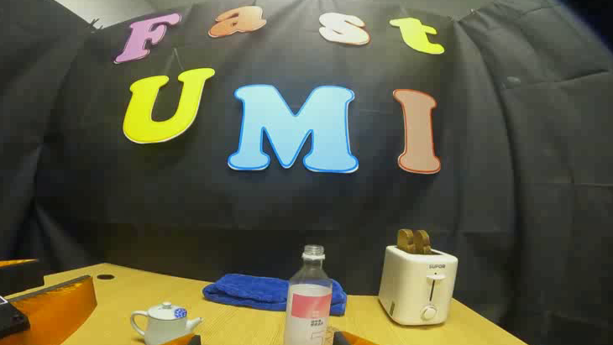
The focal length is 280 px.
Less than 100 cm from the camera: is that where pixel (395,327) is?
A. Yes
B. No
A
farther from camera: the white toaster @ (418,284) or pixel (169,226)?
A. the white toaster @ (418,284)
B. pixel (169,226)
B
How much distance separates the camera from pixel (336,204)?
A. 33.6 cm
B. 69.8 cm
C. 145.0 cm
B
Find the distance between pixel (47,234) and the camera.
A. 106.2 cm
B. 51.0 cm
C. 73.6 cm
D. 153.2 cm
B
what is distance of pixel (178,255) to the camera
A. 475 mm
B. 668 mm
B
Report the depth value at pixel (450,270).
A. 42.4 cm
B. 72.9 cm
A
